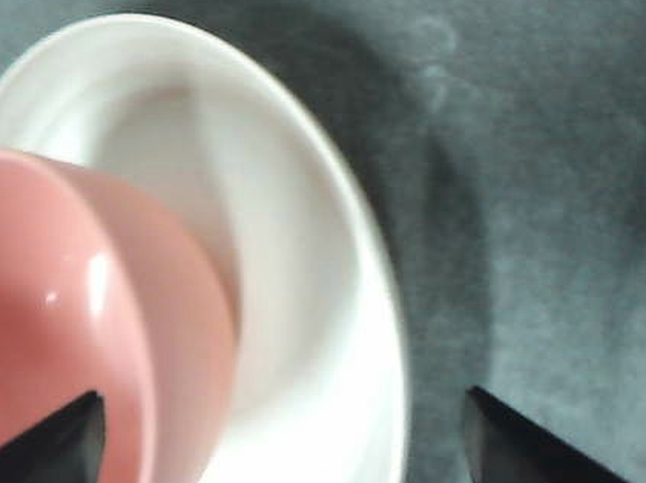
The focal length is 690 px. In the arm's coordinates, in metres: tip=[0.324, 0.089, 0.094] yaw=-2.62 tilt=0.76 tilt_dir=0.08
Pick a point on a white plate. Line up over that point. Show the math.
White plate: pixel (143, 98)
Spot straight below the gripper: (409, 369)
Error right in the picture ~ -0.110 m
Error up in the picture ~ 0.071 m
Picture right, in the arm's axes = (cos(yaw), sin(yaw)) = (cos(-2.62), sin(-2.62)) = (-0.867, -0.498)
Picture up, in the arm's axes = (-sin(yaw), cos(yaw)) = (0.498, -0.867)
Move = error right * picture right + error up * picture up = -0.110 * (-0.867, -0.498) + 0.071 * (0.498, -0.867) = (0.131, -0.007) m
Goal = tip + move = (0.324, 0.089) + (0.131, -0.007) = (0.455, 0.082) m
Distance to move = sqrt(0.131**2 + (-0.007)**2) = 0.131 m
Lined up before moving (within 0.02 m)? 0.131 >= 0.02, so no
